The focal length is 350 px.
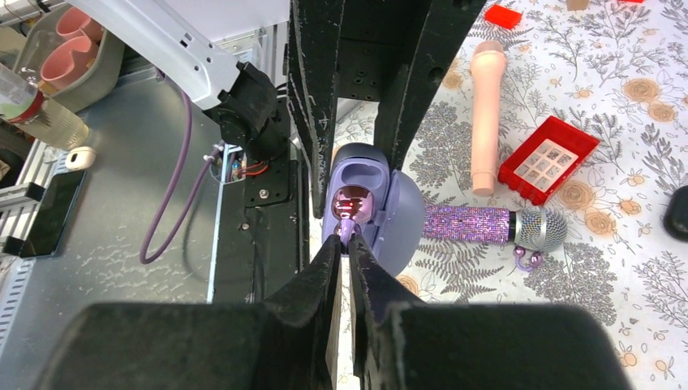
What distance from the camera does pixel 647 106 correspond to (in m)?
0.444

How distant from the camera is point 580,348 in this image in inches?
1.21

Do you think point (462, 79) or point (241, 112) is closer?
point (241, 112)

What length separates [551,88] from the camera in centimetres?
49.0

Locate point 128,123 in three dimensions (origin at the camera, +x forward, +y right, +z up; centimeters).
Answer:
(67.9, -42.7, 14.6)

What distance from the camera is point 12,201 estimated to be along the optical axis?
25.31 inches

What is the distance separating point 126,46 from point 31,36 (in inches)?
9.70

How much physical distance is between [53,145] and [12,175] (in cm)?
58.6

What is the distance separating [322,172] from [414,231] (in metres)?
0.054

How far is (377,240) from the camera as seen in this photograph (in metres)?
0.158

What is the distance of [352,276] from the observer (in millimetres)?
96

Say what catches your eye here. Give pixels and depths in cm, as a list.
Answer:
- sparkly purple microphone [479, 223]: 38.9 cm

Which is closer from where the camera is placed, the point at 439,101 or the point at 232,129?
the point at 232,129

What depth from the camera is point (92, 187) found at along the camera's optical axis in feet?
2.051

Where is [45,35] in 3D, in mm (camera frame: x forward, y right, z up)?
(813, -706, 383)

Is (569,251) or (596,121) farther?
(596,121)

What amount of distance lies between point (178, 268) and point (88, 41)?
57.1 cm

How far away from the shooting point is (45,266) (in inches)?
22.40
